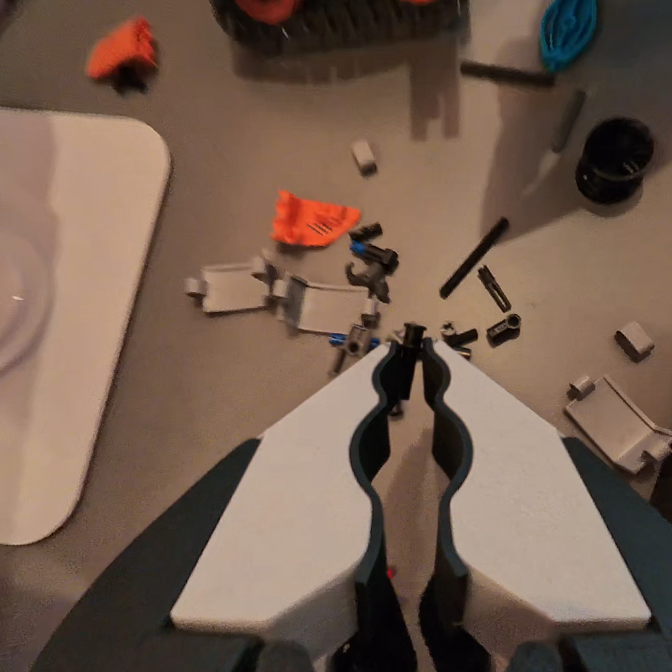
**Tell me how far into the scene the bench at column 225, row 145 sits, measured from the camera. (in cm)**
Looks like 28.6 centimetres.

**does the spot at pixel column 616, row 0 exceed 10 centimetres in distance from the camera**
Yes

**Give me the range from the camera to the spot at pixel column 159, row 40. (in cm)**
About 31.8 centimetres from the camera.

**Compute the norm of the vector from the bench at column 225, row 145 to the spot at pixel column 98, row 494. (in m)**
My estimate is 0.190 metres.

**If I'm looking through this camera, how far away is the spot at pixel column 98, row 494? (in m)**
It's about 0.247 metres away.

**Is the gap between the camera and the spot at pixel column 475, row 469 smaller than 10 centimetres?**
Yes

